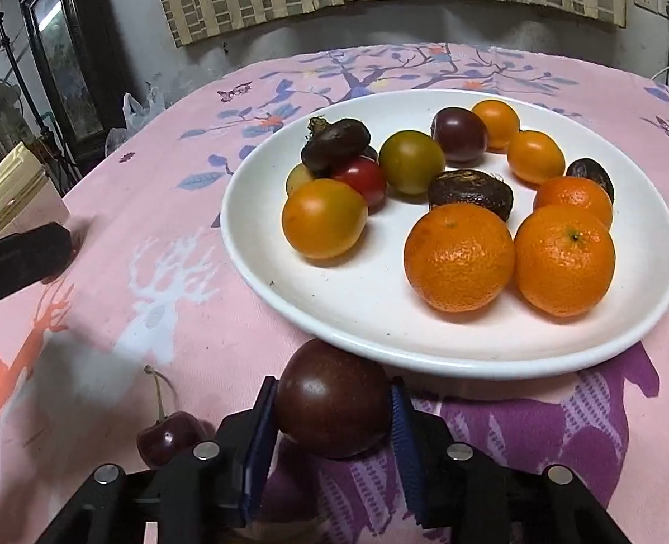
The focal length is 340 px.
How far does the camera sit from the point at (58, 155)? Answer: approx. 148.8 cm
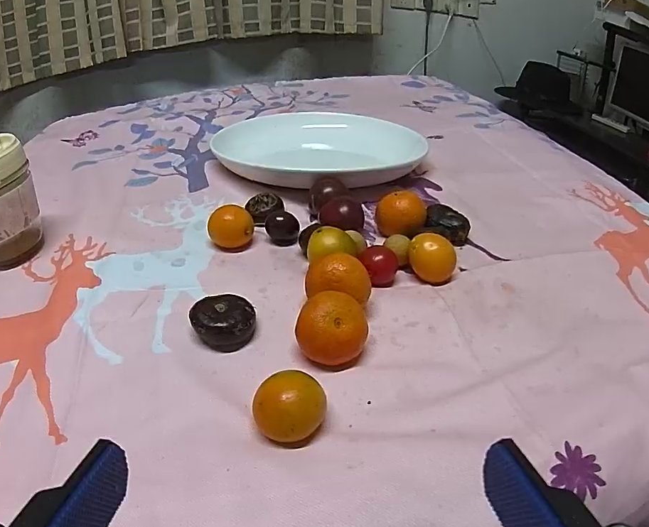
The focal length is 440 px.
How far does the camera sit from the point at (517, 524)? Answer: approx. 8.1 cm
